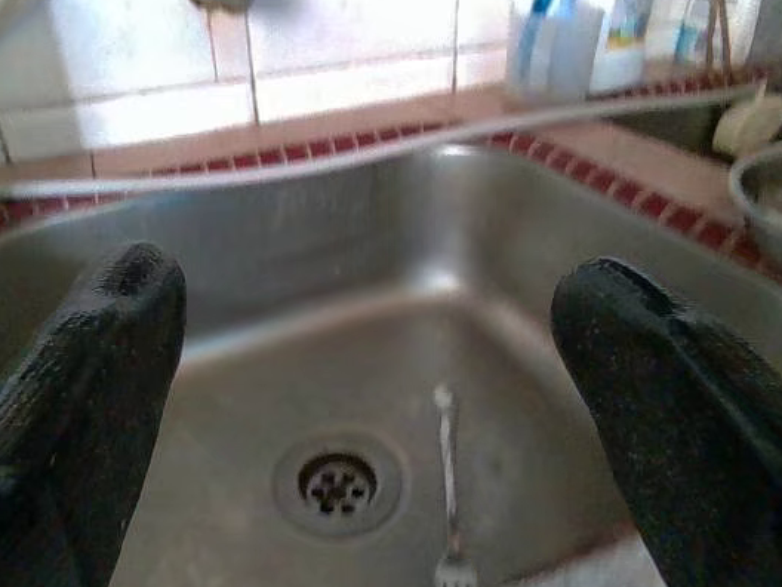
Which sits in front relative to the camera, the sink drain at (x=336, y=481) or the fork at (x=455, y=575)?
The fork is closer to the camera.
